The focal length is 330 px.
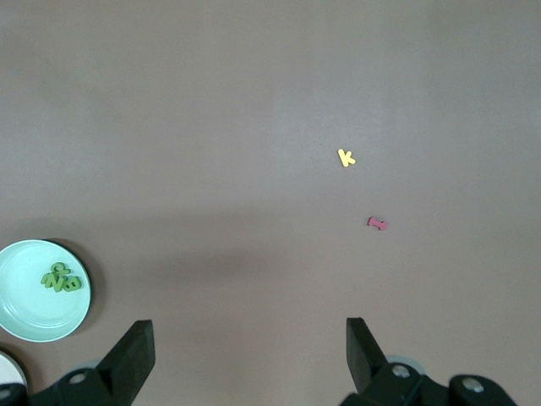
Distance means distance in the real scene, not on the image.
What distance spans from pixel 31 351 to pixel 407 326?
74.9cm

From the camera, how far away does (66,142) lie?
23.81 inches

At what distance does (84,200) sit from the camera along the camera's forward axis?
2.023ft

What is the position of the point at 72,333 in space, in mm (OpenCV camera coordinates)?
(-399, 258, 647)

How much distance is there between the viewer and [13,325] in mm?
626

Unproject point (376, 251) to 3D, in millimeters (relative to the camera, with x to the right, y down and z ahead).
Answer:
(198, 90, 619)

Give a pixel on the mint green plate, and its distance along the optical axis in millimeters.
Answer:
(29,308), 633 millimeters

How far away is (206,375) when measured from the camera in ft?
2.140

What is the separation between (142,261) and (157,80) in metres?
0.340

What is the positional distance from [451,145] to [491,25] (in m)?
0.217

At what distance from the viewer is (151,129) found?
600 mm

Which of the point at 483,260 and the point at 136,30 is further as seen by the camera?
the point at 483,260

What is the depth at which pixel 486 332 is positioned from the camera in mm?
634

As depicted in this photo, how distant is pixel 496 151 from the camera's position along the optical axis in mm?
595

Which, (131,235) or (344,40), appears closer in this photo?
(344,40)

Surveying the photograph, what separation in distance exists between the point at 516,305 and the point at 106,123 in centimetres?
85.1

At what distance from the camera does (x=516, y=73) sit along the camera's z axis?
22.83 inches
